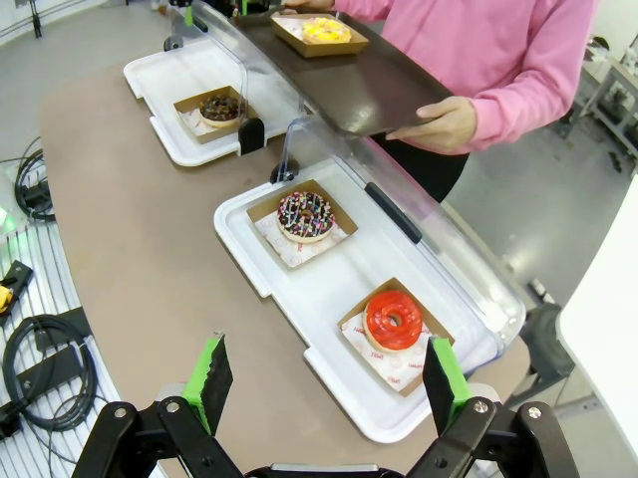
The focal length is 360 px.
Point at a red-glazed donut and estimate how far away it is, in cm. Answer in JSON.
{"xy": [393, 321], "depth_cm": 52.9}
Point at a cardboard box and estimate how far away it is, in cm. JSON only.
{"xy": [191, 104], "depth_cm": 71.6}
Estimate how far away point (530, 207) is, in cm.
220.8
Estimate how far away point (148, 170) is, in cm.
63.1
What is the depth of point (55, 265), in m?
0.64
